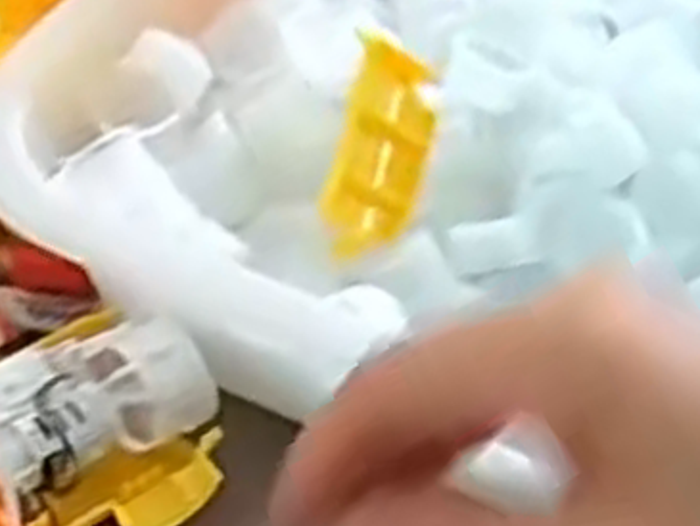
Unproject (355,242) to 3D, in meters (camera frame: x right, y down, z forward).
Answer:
(0.002, -0.006, 0.445)

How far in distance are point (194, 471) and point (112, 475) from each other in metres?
0.028

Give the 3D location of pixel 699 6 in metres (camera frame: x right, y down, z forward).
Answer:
(0.130, -0.095, 0.532)

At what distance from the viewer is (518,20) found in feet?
1.645

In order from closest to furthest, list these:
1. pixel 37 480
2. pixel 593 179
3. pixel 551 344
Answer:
pixel 551 344, pixel 37 480, pixel 593 179

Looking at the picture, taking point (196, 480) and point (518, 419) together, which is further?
point (196, 480)

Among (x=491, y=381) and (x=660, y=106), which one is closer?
(x=491, y=381)

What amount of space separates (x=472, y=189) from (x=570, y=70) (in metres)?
0.055

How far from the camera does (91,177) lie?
416 millimetres

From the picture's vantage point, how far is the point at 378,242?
0.443m

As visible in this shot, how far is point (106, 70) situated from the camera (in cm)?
46.3

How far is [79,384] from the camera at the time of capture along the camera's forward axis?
417 millimetres

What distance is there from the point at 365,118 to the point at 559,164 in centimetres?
7.3

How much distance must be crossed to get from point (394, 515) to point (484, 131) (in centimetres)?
21.8

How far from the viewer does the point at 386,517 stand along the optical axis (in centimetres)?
28.6

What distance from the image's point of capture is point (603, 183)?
0.474 metres

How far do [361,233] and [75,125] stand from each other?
9.6 cm

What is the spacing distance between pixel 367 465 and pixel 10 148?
6.96 inches

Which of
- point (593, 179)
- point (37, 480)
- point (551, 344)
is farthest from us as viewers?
point (593, 179)

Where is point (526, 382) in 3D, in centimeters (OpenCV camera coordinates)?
(3.4, 2.3, 27.1)

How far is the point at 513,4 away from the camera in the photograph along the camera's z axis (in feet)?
1.674

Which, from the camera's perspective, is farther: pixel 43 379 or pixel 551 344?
pixel 43 379

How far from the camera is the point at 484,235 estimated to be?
0.457 meters
